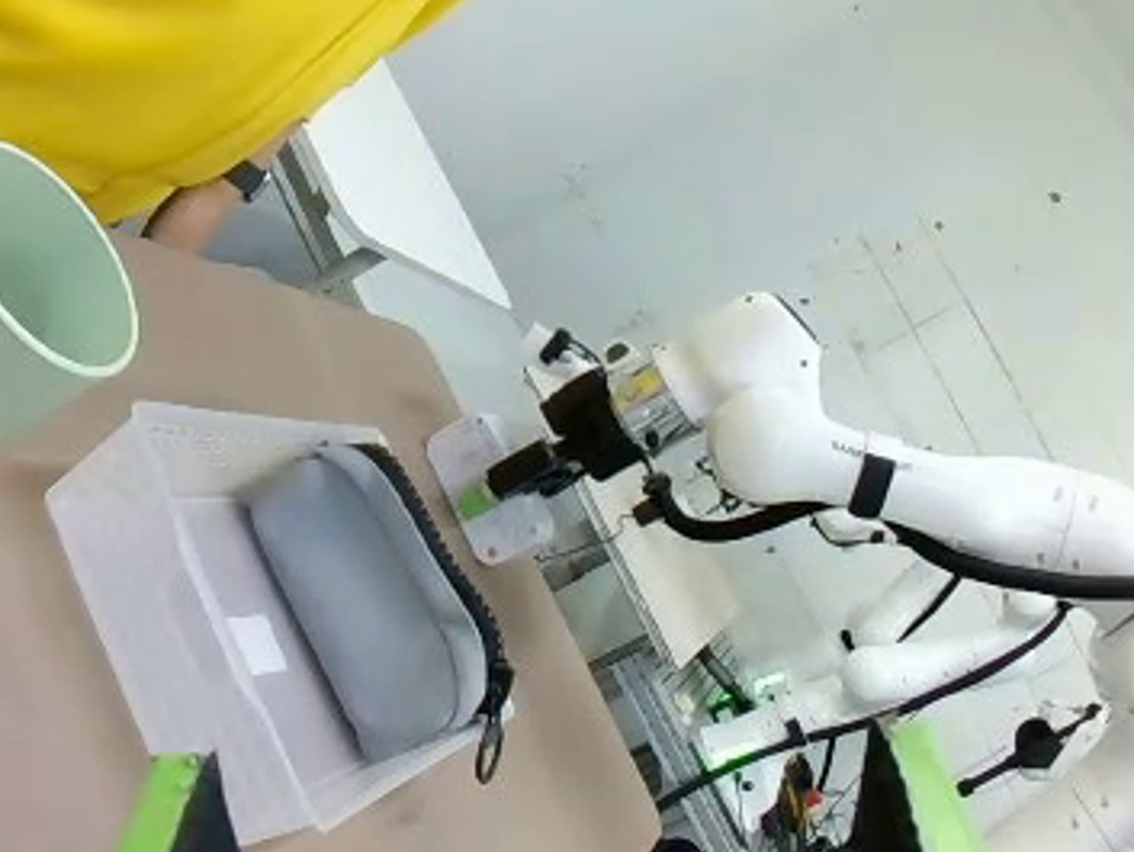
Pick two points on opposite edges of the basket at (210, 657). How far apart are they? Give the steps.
Real size ≈ 22.0 cm
Opposite edges: (195, 409), (326, 826)
Apparent size = √((326 - 195)² + (826 - 409)²) = 437 px
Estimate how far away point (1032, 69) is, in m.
3.050
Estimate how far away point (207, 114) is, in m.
0.762
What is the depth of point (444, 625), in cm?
68.5
